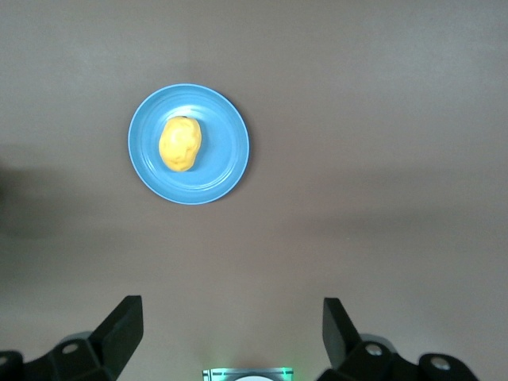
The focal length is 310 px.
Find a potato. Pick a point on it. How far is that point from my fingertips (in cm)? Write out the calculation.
Where the fingertips would meet: pixel (235, 303), depth ≈ 16.4 cm
Potato: pixel (180, 144), depth ≈ 47.8 cm
Forward = object depth - fingertip depth = 47.8 - 16.4 = 31.4 cm
Right of the fingertips ≈ -10.7 cm
Down from the fingertips ≈ -13.4 cm
Total distance = √(forward² + right² + down²) = √(31.4² + (-10.7)² + (-13.4)²) = 35.8 cm
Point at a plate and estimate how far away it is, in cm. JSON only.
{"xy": [223, 155], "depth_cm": 53.1}
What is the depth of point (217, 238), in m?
0.577
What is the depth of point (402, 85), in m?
0.507
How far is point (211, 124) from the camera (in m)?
0.518
